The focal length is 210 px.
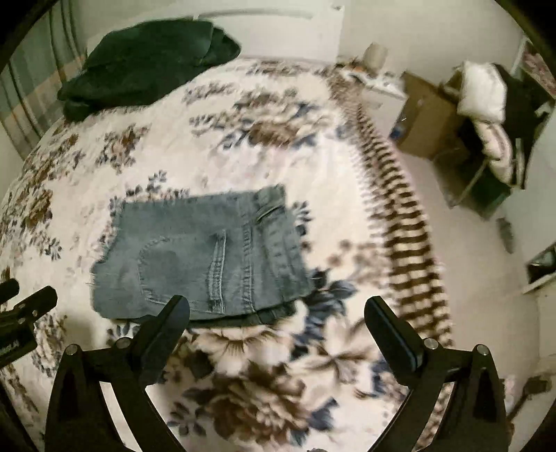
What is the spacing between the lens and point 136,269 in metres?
0.24

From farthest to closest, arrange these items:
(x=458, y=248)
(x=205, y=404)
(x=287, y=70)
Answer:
(x=458, y=248)
(x=287, y=70)
(x=205, y=404)

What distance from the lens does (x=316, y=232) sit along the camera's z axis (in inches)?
12.07

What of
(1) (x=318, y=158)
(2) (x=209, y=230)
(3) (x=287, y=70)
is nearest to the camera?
(2) (x=209, y=230)

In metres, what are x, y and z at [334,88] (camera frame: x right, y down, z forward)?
(0.194, -0.491, 0.583)

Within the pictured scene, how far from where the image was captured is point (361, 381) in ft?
0.68

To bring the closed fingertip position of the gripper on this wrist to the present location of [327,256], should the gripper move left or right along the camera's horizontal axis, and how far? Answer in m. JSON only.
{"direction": "right", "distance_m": 0.068}

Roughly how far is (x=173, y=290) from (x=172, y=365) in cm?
9.6

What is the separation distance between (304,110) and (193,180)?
13.45 inches

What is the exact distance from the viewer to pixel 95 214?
0.29 m

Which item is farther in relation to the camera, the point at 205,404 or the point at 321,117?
the point at 321,117

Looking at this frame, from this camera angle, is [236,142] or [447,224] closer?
[236,142]

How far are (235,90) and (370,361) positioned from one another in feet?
2.28

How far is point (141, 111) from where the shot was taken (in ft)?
1.48

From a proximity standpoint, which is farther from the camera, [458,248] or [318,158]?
[458,248]

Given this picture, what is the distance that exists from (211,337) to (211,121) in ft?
1.43

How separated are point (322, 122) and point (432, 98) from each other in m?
1.13

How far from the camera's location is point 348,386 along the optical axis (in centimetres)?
20.5

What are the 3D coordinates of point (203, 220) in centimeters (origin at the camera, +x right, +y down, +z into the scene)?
(-10.5, -1.9, 29.1)

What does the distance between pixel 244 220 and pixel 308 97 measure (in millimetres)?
460

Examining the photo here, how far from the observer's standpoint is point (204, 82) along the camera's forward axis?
1.791ft

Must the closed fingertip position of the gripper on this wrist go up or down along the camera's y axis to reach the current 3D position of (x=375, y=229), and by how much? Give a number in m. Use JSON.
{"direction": "up", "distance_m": 0.043}

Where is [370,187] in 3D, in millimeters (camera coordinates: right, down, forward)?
(173, -86, 362)

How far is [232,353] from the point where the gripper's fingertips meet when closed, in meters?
0.14

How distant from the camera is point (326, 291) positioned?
0.856 feet

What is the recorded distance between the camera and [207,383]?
19.4 centimetres

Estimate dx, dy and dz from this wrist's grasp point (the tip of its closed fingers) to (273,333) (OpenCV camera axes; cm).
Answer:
(-0.5, 7.9, 10.1)
